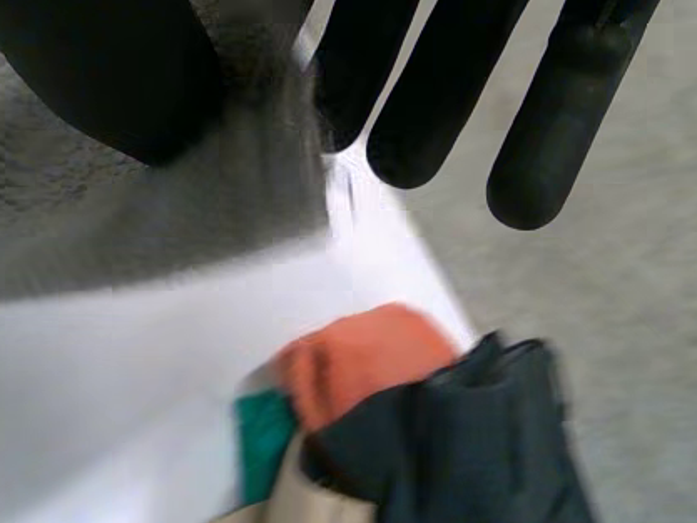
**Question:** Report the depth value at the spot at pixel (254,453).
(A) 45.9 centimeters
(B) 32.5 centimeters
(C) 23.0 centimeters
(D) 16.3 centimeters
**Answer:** (A) 45.9 centimeters

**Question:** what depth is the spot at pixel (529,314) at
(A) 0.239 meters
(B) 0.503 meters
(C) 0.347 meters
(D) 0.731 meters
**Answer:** (D) 0.731 meters

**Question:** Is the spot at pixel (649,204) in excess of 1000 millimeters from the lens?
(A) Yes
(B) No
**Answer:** (B) No

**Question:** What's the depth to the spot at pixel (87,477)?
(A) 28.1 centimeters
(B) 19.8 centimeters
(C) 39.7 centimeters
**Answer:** (C) 39.7 centimeters

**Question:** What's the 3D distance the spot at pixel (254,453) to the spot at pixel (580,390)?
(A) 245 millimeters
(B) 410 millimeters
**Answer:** (B) 410 millimeters

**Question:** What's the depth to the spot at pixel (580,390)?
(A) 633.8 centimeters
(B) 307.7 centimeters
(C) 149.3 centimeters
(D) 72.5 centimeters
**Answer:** (D) 72.5 centimeters

